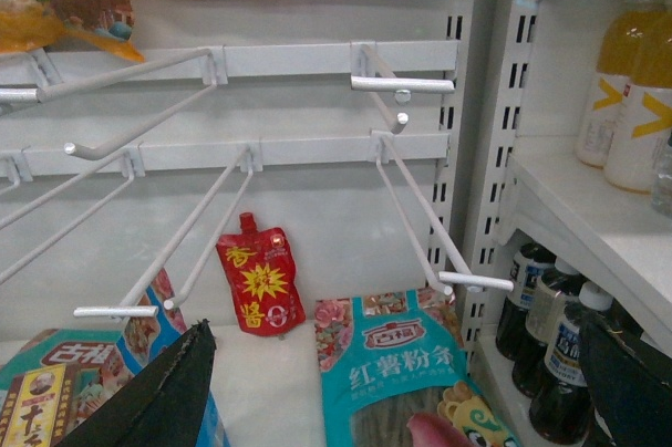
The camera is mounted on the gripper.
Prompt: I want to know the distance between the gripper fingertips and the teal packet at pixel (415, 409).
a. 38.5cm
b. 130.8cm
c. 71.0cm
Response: a

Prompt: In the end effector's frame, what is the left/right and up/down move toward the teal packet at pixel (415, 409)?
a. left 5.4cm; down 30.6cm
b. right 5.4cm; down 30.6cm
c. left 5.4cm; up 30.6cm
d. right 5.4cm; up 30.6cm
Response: b

